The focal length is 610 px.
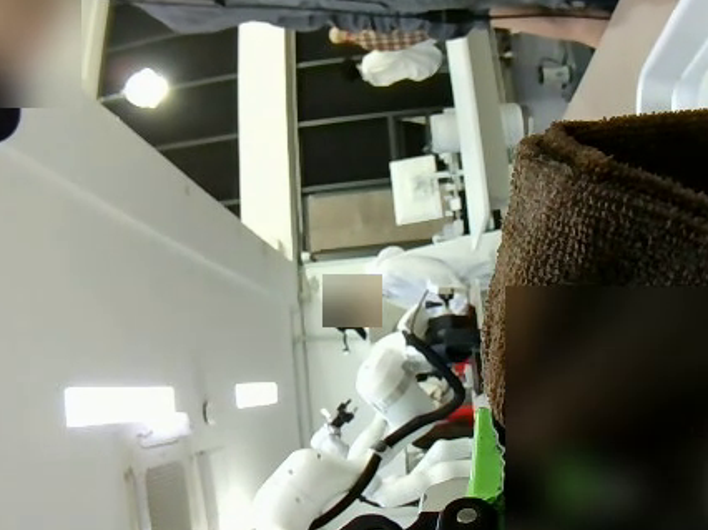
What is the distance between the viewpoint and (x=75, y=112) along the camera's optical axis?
259.5cm

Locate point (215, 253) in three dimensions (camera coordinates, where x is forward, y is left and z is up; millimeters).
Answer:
(4173, 972, 81)

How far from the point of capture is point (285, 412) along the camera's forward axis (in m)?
5.12

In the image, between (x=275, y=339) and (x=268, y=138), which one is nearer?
(x=275, y=339)

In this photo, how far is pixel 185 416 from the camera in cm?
327.7

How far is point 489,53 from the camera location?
77.23 inches

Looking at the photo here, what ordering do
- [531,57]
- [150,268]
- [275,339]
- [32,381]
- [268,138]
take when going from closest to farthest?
1. [32,381]
2. [531,57]
3. [150,268]
4. [275,339]
5. [268,138]

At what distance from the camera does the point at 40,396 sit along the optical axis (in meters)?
2.07

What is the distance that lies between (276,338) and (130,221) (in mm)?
2445

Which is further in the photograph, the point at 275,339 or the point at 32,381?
the point at 275,339

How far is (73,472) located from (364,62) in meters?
4.30

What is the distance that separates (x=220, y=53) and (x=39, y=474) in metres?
5.21

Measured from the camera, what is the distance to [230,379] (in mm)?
4027

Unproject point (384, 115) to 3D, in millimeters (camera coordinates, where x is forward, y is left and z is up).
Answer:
(6167, -305, 1553)

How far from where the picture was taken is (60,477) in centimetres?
207.3

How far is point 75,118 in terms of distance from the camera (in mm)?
2587

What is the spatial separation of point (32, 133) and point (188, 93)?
415.2cm

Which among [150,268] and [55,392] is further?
[150,268]

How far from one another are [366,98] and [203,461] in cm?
416.0

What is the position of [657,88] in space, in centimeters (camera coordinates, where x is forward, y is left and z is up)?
(40.5, -22.6, 13.4)

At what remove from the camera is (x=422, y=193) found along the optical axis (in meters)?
5.39

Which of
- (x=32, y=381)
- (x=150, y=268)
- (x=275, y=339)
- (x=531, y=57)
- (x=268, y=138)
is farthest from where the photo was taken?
(x=268, y=138)

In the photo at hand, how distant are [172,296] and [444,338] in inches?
104.07
